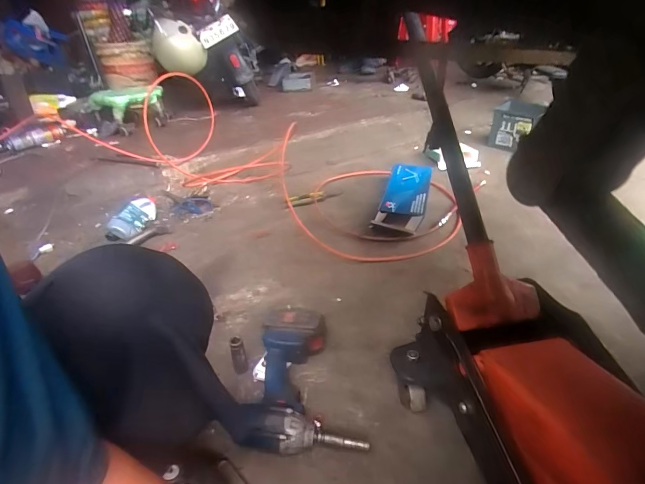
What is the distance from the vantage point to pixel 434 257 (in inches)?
36.60

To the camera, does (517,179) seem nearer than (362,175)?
Yes

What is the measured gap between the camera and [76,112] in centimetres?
184.9

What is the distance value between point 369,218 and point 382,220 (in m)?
0.04

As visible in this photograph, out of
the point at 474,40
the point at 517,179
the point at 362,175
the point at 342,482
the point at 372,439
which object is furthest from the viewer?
the point at 474,40

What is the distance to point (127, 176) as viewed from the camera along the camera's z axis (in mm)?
1329

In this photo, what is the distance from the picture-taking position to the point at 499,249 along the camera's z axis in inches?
40.06

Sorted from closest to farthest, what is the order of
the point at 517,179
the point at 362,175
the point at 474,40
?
the point at 517,179 < the point at 362,175 < the point at 474,40

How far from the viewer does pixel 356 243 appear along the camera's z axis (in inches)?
39.50

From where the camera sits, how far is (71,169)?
146.6 cm

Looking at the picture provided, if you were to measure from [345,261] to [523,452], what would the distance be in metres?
0.58

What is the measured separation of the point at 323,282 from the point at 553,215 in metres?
0.68

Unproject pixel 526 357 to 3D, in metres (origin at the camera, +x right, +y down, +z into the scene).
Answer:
(0.269, 0.153, 0.489)

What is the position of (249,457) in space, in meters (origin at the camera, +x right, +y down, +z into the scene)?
(-0.109, 0.320, 0.552)

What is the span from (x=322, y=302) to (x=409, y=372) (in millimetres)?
296

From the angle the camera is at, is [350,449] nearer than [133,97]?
Yes

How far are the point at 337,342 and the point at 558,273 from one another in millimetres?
588

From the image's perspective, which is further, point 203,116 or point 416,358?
point 203,116

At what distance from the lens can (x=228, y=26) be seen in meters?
1.65

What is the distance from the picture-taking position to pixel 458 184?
0.63 meters

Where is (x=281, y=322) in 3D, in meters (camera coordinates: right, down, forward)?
(-0.075, 0.148, 0.680)

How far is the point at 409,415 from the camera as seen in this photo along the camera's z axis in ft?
1.97

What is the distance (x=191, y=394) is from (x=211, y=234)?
839 millimetres
